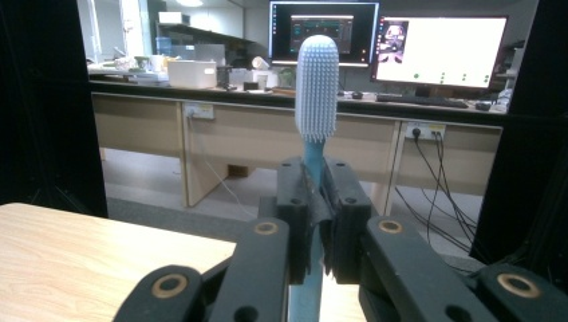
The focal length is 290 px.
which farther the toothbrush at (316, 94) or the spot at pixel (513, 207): the spot at pixel (513, 207)
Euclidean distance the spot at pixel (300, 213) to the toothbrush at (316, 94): 0.04m
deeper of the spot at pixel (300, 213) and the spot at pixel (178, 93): the spot at pixel (178, 93)
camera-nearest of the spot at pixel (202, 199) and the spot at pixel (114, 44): the spot at pixel (202, 199)
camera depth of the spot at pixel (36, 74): 1.17m
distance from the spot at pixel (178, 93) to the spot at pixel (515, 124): 1.15m
